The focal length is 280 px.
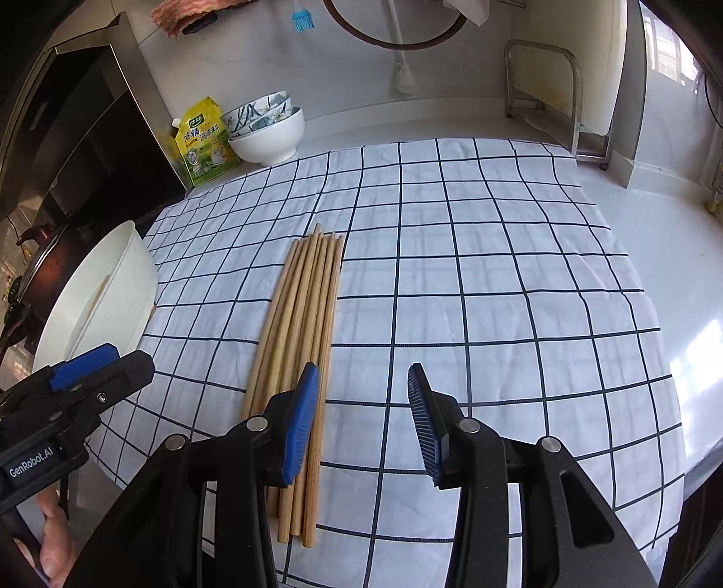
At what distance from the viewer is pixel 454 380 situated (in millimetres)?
154

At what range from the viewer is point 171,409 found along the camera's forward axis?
18.0 centimetres

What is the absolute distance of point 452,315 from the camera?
179mm

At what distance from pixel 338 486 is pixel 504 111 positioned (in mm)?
606

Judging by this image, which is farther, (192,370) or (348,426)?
(192,370)

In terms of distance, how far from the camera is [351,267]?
22.3 centimetres

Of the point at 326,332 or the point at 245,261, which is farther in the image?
the point at 245,261

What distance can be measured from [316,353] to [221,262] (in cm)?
17.8

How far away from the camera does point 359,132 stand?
42.4 cm

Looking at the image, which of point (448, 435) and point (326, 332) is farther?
point (326, 332)

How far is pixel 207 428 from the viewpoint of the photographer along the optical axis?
0.541 feet

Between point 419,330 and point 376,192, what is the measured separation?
0.176 metres

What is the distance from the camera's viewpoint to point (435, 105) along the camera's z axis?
394 mm

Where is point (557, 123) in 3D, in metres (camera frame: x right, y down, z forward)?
(0.327, -0.312, 0.301)

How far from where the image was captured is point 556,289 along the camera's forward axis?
0.168 m

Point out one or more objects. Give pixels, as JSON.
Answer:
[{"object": "glossy white table", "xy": [669, 235]}]

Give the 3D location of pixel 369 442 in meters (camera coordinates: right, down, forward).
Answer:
(0.004, 0.075, 0.144)

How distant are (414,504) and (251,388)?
0.127 meters
